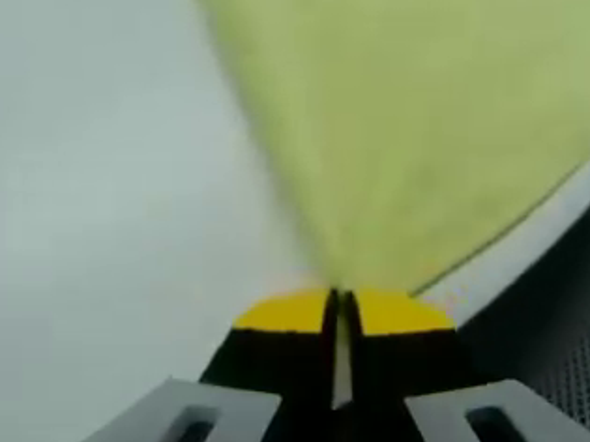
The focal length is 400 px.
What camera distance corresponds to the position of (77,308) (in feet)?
0.40

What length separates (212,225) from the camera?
13.2 cm

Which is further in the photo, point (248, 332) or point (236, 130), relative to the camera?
point (236, 130)

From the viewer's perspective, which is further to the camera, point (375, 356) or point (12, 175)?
point (12, 175)

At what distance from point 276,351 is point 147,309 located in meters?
0.06

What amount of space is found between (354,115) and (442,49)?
0.06 meters

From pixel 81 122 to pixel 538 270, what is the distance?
19.3 centimetres

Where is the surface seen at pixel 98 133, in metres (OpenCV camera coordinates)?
(-0.073, -0.028, 0.133)

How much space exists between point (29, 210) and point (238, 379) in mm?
102

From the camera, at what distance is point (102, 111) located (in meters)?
0.13

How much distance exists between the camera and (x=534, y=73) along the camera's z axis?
0.16 metres

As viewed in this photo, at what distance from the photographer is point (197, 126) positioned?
13.7 centimetres

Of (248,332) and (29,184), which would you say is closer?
(248,332)

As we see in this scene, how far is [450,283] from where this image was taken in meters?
0.14

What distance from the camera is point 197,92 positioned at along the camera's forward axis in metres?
0.14

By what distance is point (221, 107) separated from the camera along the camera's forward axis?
13.9 cm

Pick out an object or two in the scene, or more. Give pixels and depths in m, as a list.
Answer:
- yellow garment (426,38): 0.154 m

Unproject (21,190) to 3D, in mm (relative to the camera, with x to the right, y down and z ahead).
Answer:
(-104, -4, 126)
